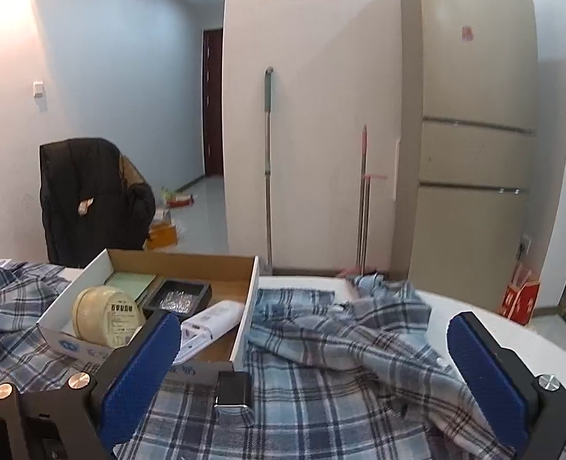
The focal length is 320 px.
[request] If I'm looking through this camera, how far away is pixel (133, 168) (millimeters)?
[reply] 1429 mm
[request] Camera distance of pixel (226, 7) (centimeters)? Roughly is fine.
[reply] 140 cm
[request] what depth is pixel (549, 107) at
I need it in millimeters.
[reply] 1054 mm
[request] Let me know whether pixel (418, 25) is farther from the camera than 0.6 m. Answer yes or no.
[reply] yes
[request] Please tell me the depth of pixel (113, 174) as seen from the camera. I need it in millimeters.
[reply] 1366 mm
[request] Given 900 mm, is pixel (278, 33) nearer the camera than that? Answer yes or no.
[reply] no
